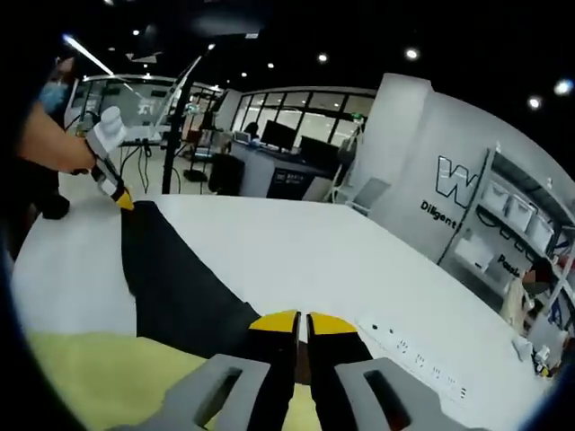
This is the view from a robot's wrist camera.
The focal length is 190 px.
Going by depth from the camera, is the tabletop @ (314, 242) the nearer one relative to point (401, 101)? Return a boolean. Answer: true
Which is closer: point (315, 171), point (320, 130)? Answer: point (315, 171)
Please determine how far apart point (198, 304) and the tabletop @ (314, 242) are. Use m. Answer: about 0.31 meters
i need the depth for point (435, 136)
Use m. Answer: about 1.73 meters
Work out how far point (198, 304) is from the camera's viewpoint. Use m. Answer: about 0.19 meters
In this picture, how far from the camera is point (438, 249)? Use m. Answer: about 1.82 meters
